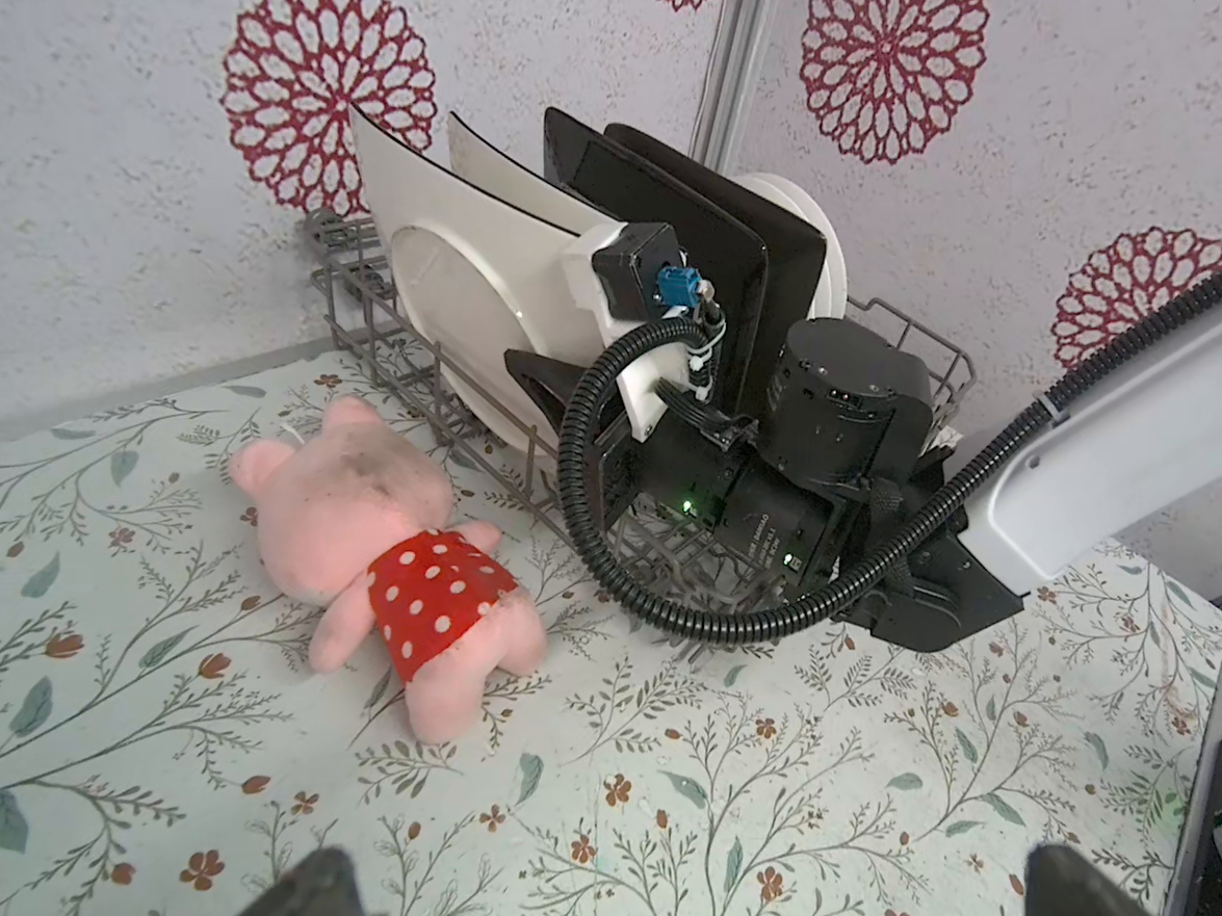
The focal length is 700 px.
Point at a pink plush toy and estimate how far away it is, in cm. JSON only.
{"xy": [359, 551], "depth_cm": 39.0}
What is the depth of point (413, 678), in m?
0.368
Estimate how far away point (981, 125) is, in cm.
70.2
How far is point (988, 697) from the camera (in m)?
0.516
